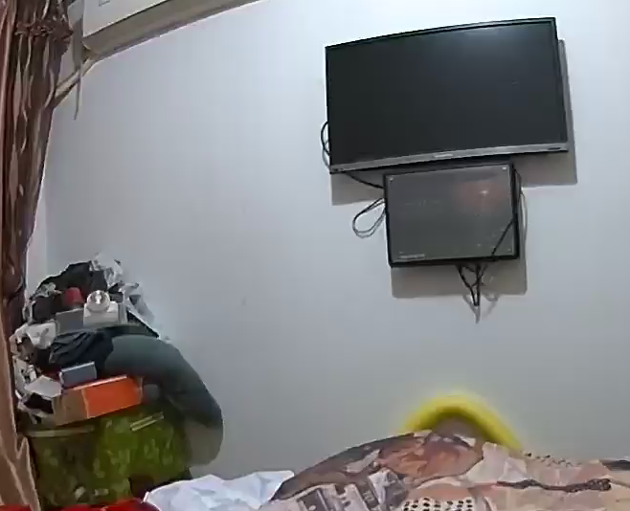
The camera's distance to the surface at x=556, y=33 comes out to 1.63 meters.
The camera's distance to the surface at x=515, y=488 comes out to 0.88 meters.
The camera's distance to the surface at x=501, y=261 comes out to 1.73 meters.
